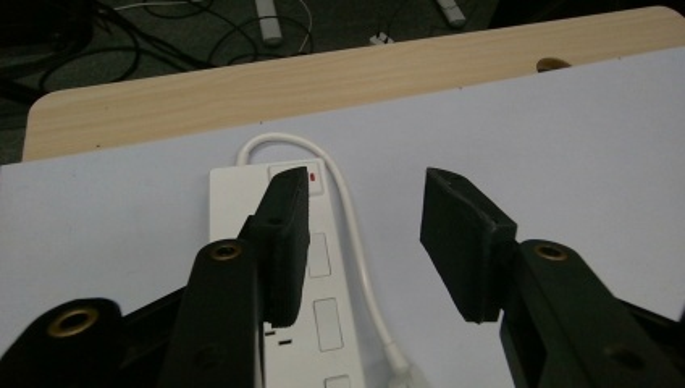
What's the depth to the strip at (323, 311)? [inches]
Roughly 8.5 inches.
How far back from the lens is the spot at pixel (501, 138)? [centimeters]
32.7 centimeters.
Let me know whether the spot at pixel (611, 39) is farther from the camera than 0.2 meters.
Yes.
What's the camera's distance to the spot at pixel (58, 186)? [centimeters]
The depth is 26.6 centimeters.
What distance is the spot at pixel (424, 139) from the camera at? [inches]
Depth: 12.5 inches.
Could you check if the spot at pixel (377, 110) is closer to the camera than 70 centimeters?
Yes.
